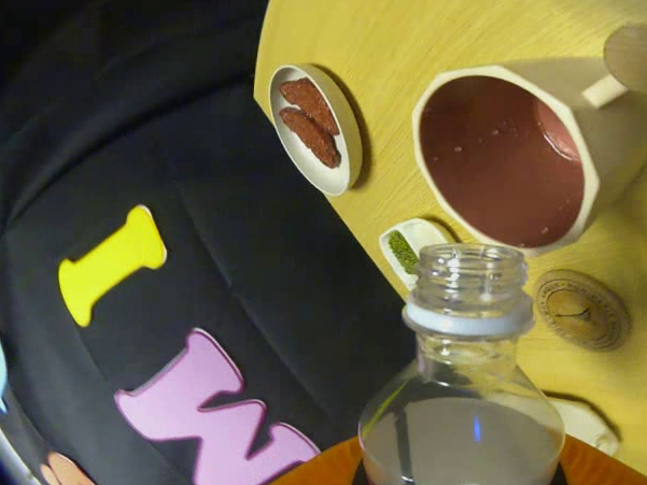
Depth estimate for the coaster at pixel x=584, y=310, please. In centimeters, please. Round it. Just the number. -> 22
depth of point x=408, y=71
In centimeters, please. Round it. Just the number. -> 25
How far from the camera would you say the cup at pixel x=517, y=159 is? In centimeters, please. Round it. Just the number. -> 16
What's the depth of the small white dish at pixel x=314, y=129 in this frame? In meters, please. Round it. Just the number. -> 0.43
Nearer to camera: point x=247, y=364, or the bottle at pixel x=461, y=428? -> bottle at pixel x=461, y=428
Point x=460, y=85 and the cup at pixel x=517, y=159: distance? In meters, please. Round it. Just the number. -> 0.06
